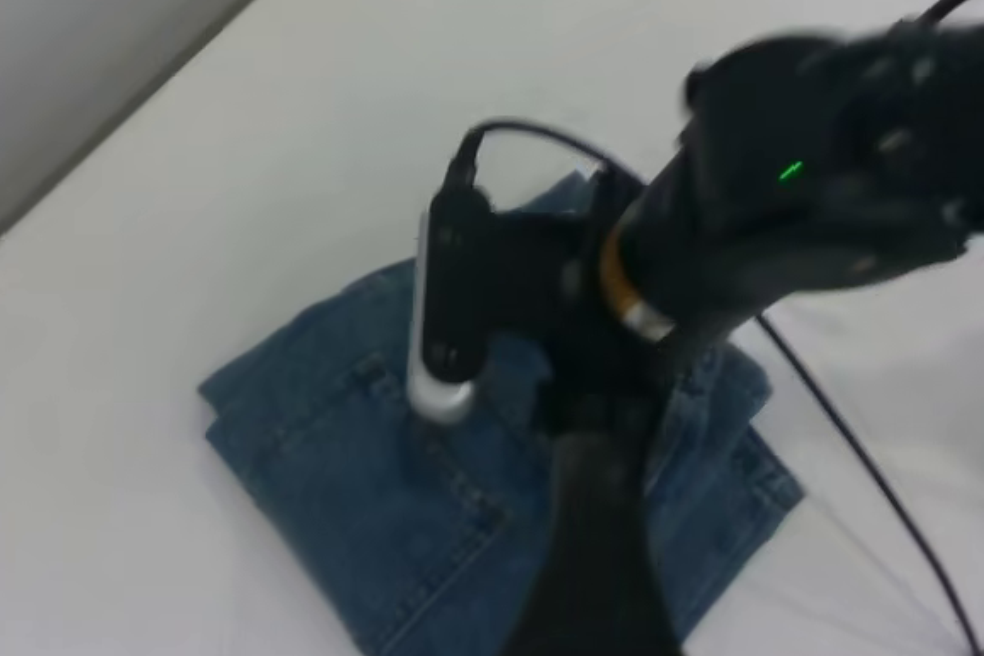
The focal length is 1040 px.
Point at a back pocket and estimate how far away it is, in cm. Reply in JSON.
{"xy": [359, 483], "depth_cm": 54.8}
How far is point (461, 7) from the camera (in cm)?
72.5
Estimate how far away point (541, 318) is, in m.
0.41
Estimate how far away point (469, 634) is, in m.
0.52
